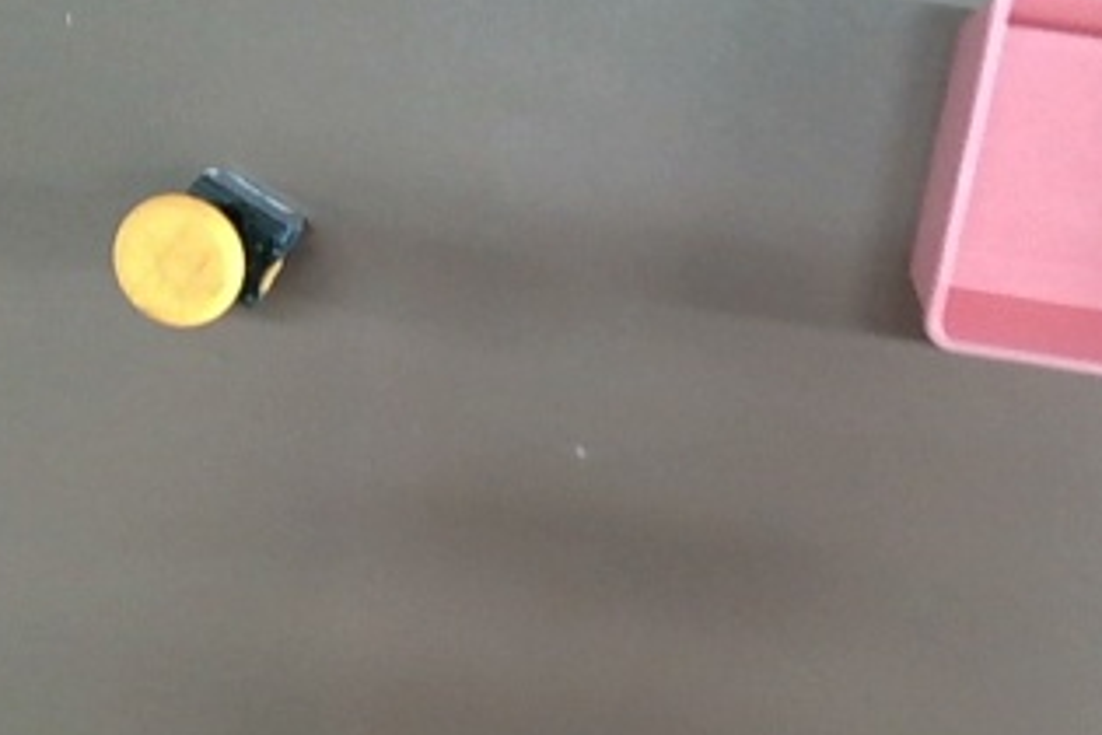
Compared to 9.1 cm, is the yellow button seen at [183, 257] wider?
Nope
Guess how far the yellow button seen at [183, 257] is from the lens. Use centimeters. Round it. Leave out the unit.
39
